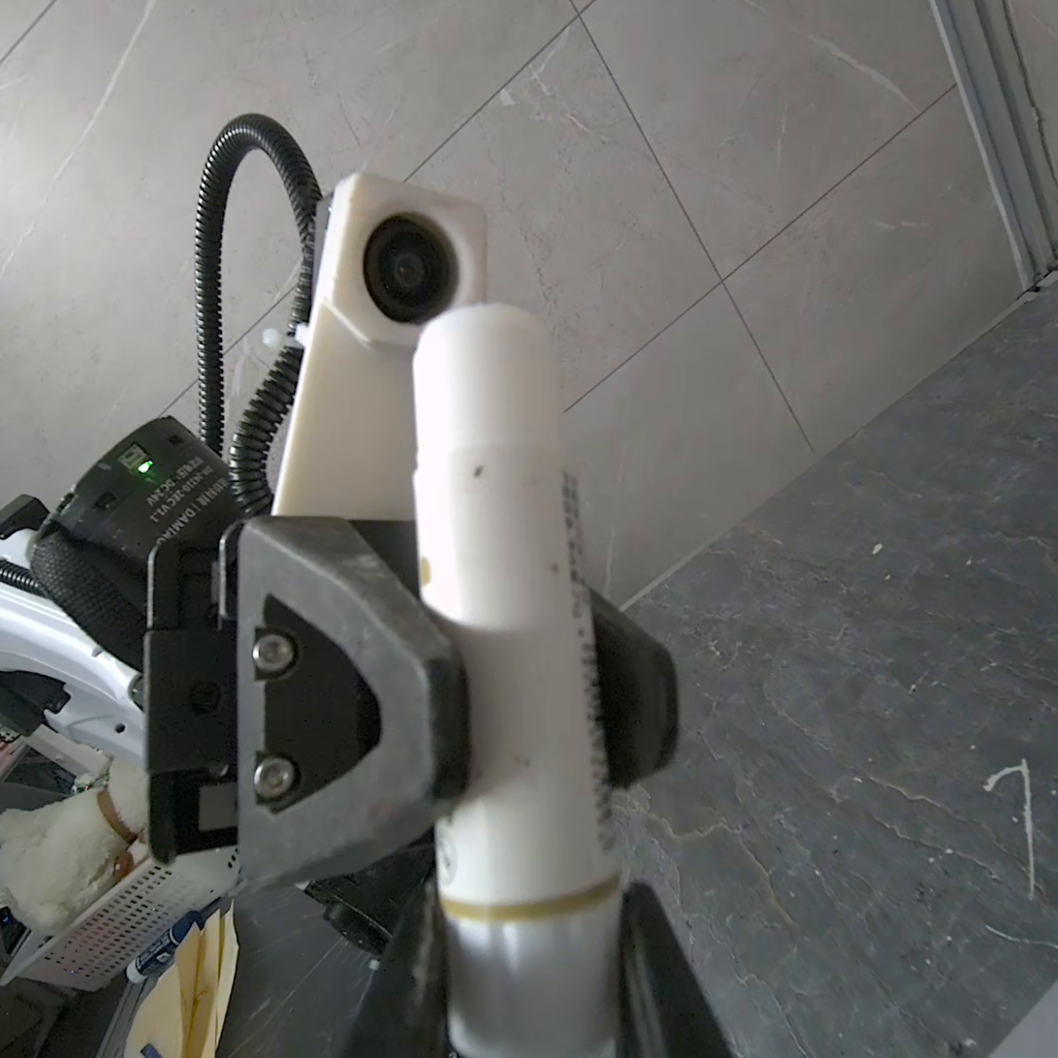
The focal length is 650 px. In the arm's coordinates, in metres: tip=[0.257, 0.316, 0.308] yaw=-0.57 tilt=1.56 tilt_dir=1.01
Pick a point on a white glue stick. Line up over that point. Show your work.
White glue stick: at (496, 523)
Spot straight below the gripper: (532, 913)
Offset right in the image ≈ 0.024 m, after correcting for the viewing angle (in raw pixels, the point is left of the landing spot)
Offset up in the image ≈ 0.019 m
Image right, in the arm's axes = (cos(yaw), sin(yaw)) = (cos(-0.57), sin(-0.57)) = (0.842, -0.540)
Image up, in the arm's axes = (-sin(yaw), cos(yaw)) = (0.540, 0.842)
Move = offset right · image right + offset up · image up = 0.024 · (0.842, -0.540) + 0.019 · (0.540, 0.842) = (0.030, 0.003) m
New position = tip + move = (0.257, 0.316) + (0.030, 0.003) = (0.287, 0.319) m
Length of the move = √(0.030² + 0.003²) = 0.030 m
Already lined up (within 0.02 m)? 0.030 ≥ 0.02, so no
